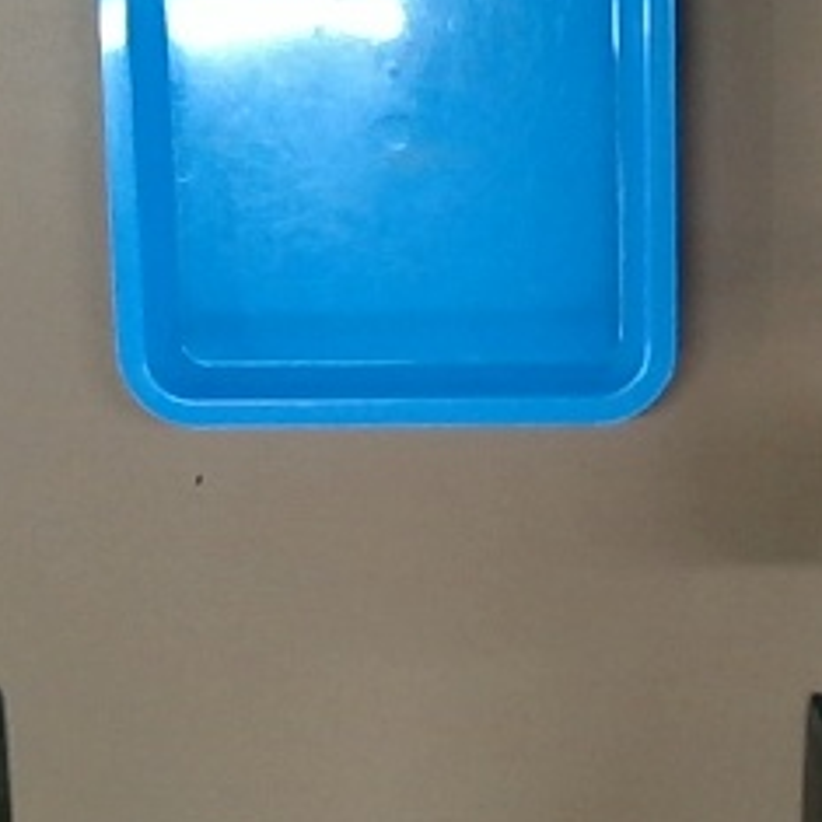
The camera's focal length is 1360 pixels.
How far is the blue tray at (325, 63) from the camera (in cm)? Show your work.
True size ≈ 26.5 cm
Edges: (104, 70), (673, 53)
Apparent size = √((673 − 104)² + (70 − 53)²) = 569 px
Depth = focal length × true size ÷ apparent size = 1360 × 26.5 ÷ 569 = 63.3 cm
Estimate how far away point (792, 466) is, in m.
0.668
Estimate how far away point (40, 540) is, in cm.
69.1
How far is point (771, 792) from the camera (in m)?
0.690
